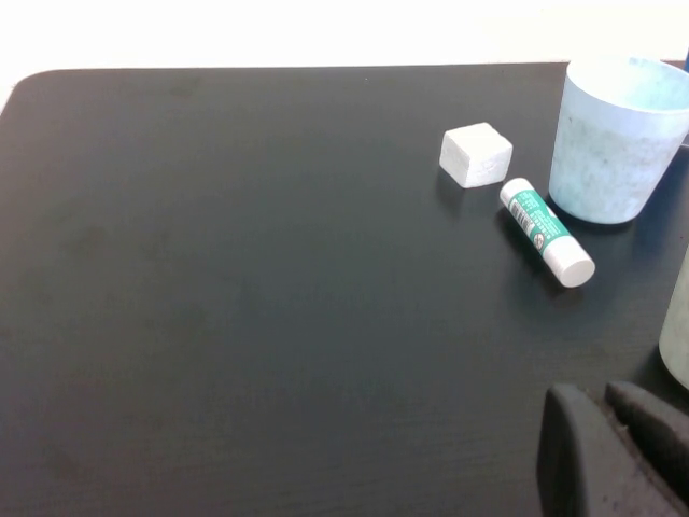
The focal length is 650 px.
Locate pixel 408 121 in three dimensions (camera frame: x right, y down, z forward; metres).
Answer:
(0.049, -0.114, 0.518)

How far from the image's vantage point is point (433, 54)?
61.9 cm

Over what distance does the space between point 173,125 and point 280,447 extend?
29.9cm

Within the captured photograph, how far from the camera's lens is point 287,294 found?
352mm

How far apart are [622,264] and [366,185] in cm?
16.6

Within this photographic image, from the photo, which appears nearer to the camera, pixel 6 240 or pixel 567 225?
pixel 6 240

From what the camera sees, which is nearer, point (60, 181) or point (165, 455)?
point (165, 455)

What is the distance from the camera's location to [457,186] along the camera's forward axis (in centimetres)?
44.5

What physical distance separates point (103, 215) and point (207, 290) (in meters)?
0.096

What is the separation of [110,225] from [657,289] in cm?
31.8

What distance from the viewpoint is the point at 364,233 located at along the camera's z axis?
15.67 inches

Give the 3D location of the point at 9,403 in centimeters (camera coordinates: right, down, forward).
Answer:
(-14.8, 6.1, 28.9)

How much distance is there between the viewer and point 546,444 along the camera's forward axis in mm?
114

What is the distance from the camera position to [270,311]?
0.341 meters

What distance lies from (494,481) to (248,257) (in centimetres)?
18.2

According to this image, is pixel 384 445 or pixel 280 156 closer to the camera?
pixel 384 445

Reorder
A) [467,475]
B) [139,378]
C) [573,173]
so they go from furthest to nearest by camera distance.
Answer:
[573,173]
[139,378]
[467,475]

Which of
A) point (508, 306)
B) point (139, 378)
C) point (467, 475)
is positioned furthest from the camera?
point (508, 306)

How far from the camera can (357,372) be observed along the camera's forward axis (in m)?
0.313

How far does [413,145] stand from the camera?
487 millimetres

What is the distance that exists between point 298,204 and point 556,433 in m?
0.325

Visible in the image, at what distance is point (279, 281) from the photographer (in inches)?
14.18

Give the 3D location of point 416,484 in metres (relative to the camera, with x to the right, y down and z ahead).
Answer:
(0.028, 0.089, 0.268)
